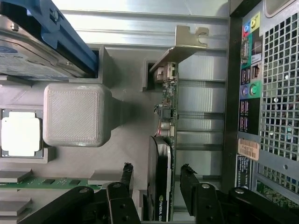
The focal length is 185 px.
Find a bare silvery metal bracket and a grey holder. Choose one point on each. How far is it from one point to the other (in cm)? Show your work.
Bare silvery metal bracket: at (187, 40), depth ≈ 10.2 cm
Grey holder: at (74, 114), depth ≈ 8.0 cm
Offset across the image ≈ 6.8 cm
Depth offset = 10.2 - 8.0 = 2.2 cm
Straight-line distance = sqrt(offset across the image^2 + depth offset^2) = sqrt(6.8^2 + 2.2^2) = 7.1 cm
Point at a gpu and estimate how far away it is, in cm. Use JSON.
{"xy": [167, 117], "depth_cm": 15.3}
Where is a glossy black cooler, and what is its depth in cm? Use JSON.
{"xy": [159, 186], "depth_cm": 14.8}
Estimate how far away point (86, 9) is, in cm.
22.4
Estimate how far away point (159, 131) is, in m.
0.163
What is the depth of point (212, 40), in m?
0.228
